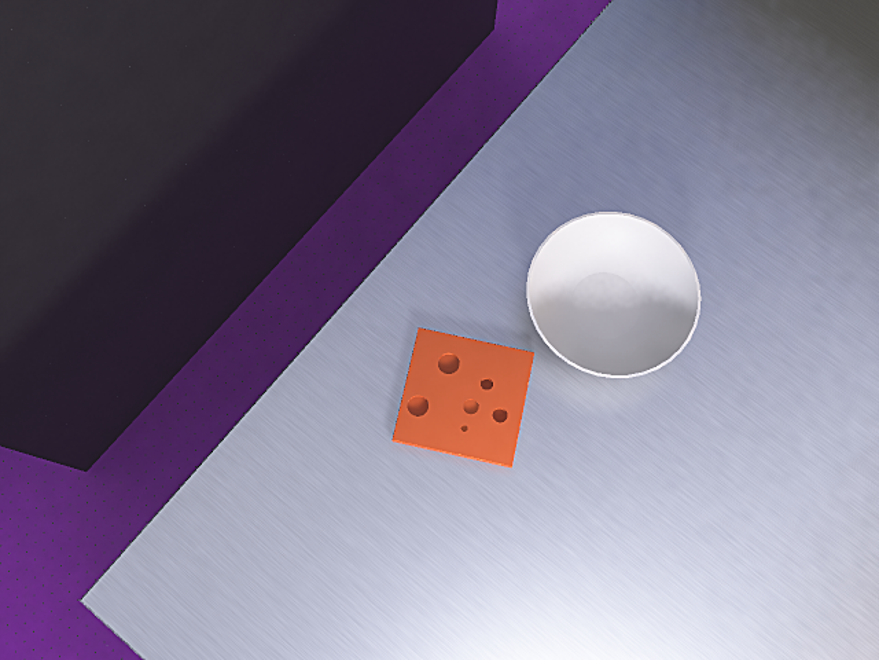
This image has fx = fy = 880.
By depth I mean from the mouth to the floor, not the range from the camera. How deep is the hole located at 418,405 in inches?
0.3in
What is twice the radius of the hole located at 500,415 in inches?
0.6in
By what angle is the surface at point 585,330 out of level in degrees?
3°
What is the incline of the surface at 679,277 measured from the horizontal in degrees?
55°
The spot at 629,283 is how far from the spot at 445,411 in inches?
10.1in
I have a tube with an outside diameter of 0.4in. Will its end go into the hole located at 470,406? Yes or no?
Yes
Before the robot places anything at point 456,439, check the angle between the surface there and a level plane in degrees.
1°
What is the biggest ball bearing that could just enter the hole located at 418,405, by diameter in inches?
0.9in
